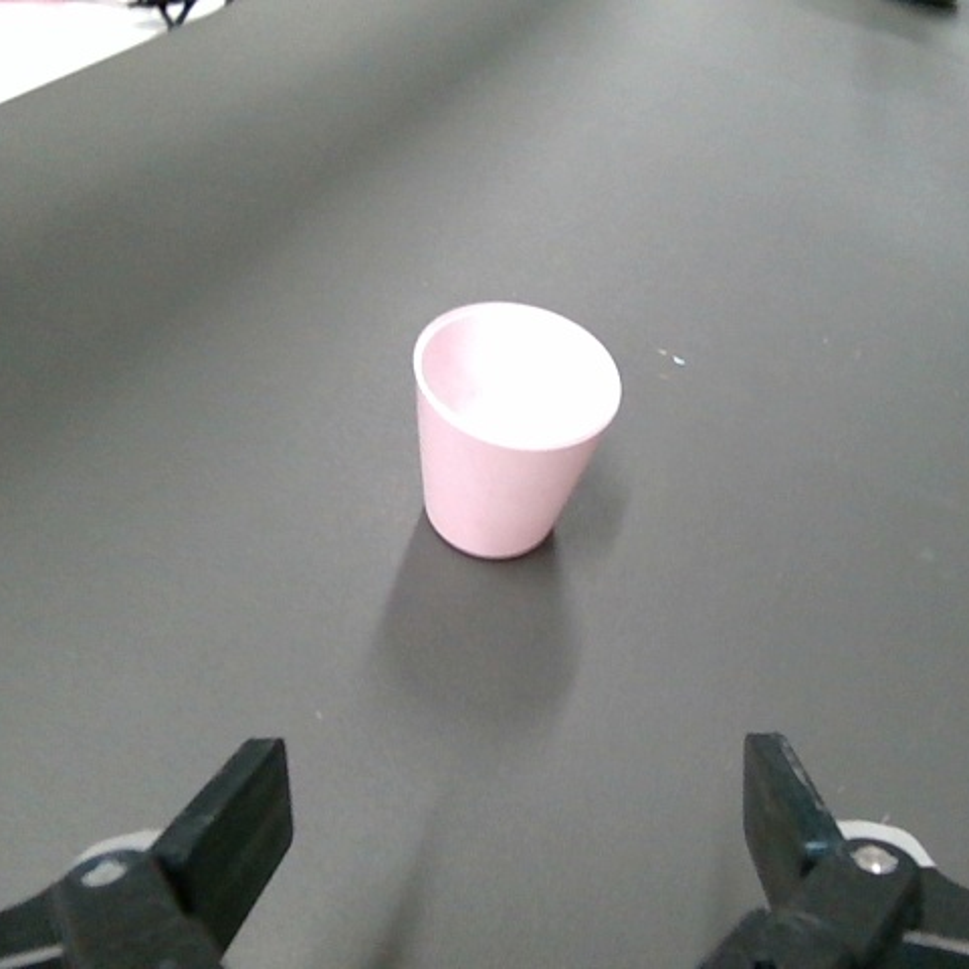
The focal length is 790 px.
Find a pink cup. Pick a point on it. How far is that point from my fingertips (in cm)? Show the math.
Where the fingertips would meet: at (520, 789), depth: about 16.4 cm
Pink cup: at (515, 388), depth: about 32.3 cm
Forward = object depth - fingertip depth = 32.3 - 16.4 = 15.9 cm
Right of the fingertips: about -1.2 cm
Down from the fingertips: about -10.5 cm
Distance = sqrt(forward^2 + right^2 + down^2) = sqrt(15.9^2 + (-1.2)^2 + (-10.5)^2) = 19.1 cm
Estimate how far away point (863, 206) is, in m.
0.630
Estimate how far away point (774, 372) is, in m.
0.458
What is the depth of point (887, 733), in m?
0.312
